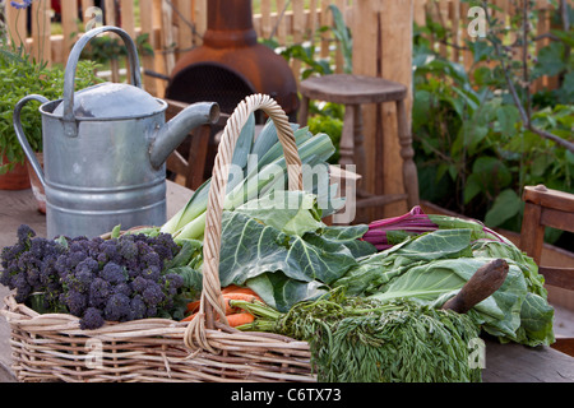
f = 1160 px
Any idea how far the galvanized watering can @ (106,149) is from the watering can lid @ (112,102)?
Around 0.3 feet, point to point.

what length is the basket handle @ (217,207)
close to 1.3 feet

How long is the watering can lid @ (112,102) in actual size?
0.6 feet end to end.

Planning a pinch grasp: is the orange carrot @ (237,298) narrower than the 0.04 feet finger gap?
no

